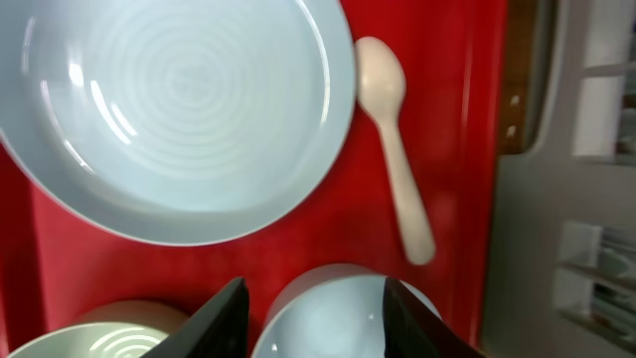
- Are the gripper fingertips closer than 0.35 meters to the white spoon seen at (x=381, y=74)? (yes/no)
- yes
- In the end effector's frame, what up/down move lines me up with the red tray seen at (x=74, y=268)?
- 0.058 meters down
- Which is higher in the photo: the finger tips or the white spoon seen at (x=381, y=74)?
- the white spoon seen at (x=381, y=74)
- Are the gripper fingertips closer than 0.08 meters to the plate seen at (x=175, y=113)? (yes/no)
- no
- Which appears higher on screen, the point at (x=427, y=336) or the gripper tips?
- the gripper tips
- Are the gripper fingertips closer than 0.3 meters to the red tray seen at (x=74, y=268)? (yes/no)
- yes
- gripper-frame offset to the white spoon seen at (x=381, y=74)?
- 0.039 meters to the right, then 0.043 meters up, then 0.137 meters forward
